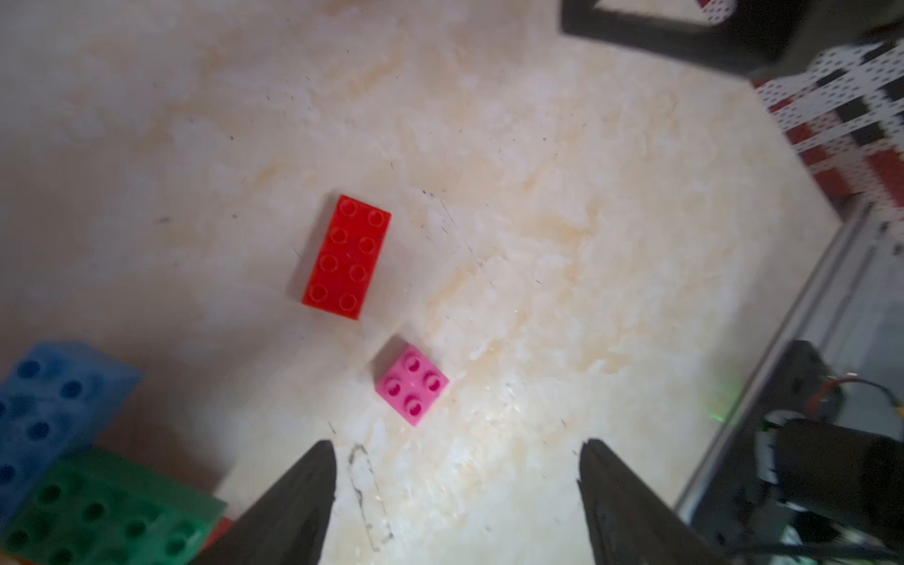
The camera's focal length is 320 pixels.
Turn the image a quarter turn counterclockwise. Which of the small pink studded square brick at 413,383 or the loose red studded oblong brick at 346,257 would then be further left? The loose red studded oblong brick.
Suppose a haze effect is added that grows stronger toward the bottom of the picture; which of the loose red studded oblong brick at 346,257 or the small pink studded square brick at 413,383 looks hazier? The small pink studded square brick.
